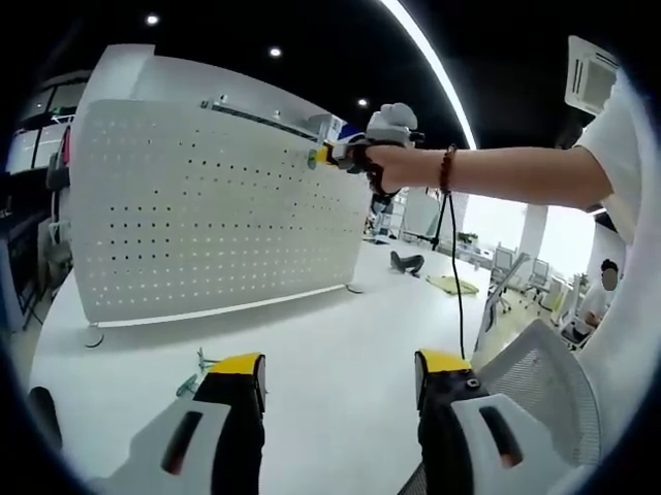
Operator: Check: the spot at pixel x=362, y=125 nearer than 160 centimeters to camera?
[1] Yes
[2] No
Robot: 2
